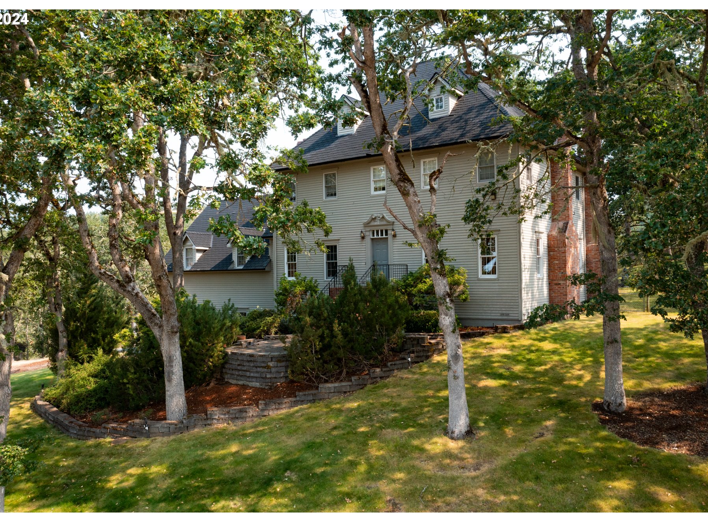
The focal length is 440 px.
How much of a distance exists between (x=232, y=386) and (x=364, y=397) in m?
4.23

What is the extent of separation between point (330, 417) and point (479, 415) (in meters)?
3.27

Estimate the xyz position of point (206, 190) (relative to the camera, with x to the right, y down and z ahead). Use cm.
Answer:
(-292, -148, 874)

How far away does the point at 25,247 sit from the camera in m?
8.51

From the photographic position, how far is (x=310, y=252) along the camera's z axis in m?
20.6

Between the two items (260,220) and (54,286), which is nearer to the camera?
(260,220)

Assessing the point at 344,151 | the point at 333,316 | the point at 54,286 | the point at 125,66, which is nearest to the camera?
the point at 125,66

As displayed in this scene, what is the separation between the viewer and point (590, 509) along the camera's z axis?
20.2ft

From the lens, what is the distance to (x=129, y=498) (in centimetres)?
754

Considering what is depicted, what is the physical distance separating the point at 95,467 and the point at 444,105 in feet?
53.4

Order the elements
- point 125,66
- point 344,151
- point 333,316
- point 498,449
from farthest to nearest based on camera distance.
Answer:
point 344,151 > point 333,316 > point 498,449 > point 125,66

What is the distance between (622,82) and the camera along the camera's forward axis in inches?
347

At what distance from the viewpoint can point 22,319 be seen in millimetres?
40045

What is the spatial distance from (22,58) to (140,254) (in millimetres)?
5562

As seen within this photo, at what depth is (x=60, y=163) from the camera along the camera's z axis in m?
6.22

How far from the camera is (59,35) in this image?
7.38 meters

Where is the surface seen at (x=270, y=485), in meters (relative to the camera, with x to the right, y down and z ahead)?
(-1.40, 3.68, 7.45)

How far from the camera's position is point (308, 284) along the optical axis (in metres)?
16.1

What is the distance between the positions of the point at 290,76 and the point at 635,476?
9.39 metres

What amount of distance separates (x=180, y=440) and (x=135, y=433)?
1.43 metres

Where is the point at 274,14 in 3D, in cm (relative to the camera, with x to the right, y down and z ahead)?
(-155, -487, 856)

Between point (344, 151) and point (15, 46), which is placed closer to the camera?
point (15, 46)

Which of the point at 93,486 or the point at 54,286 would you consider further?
the point at 54,286
